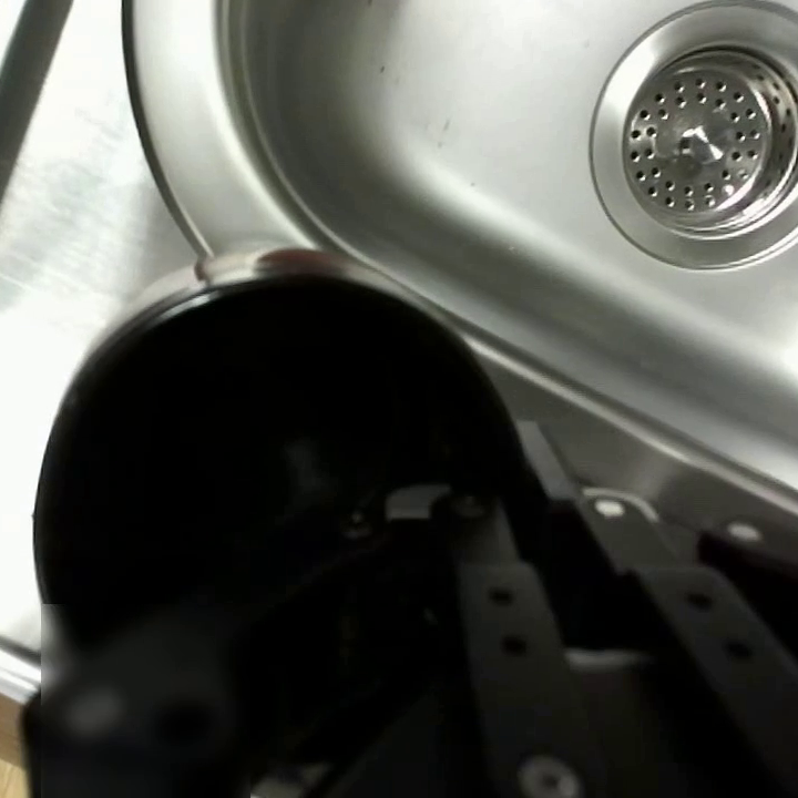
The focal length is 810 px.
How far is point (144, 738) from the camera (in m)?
0.085
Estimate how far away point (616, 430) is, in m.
0.365
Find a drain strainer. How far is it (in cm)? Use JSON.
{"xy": [713, 120], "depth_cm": 36.9}
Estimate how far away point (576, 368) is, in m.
0.378
